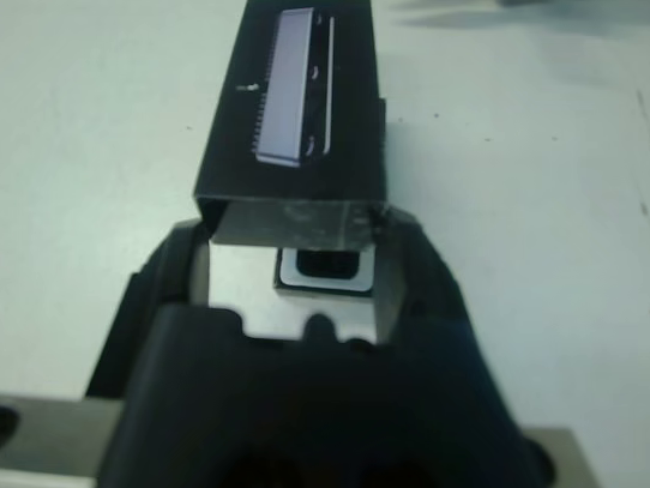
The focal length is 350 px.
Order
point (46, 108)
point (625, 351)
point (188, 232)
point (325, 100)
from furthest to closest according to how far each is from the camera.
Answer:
point (46, 108) → point (625, 351) → point (325, 100) → point (188, 232)

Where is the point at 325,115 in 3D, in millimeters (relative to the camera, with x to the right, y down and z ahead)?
(0, -40, 111)

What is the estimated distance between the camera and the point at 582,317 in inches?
7.06

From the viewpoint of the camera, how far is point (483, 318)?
0.584 feet

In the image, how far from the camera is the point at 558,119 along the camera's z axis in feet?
0.707

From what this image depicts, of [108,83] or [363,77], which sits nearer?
[363,77]

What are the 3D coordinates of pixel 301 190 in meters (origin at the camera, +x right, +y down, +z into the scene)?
(-0.006, -0.015, 0.096)

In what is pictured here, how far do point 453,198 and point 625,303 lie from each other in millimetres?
94

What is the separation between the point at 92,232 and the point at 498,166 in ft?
0.750

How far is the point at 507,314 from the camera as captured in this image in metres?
0.179

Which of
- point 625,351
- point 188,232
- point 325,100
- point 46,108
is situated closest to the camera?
point 188,232

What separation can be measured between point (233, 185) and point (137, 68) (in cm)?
18.9

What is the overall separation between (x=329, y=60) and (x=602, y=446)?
0.646 ft

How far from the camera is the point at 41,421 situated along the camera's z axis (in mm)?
47

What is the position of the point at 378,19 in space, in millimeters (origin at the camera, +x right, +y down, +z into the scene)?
(35, -148, 239)

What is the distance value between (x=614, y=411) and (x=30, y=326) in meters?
0.285

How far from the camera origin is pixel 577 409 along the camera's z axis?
0.545 feet

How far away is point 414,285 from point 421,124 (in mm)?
162

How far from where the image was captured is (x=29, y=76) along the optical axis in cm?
22.1

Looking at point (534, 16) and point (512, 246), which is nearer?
point (512, 246)

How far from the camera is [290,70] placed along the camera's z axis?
122 mm

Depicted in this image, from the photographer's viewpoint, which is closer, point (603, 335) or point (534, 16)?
point (603, 335)

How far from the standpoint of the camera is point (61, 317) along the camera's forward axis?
0.173m
